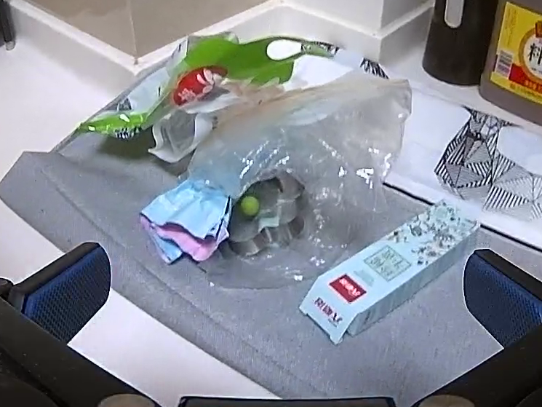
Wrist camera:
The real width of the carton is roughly 4.6 centimetres.
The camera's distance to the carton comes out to 35.0 centimetres.
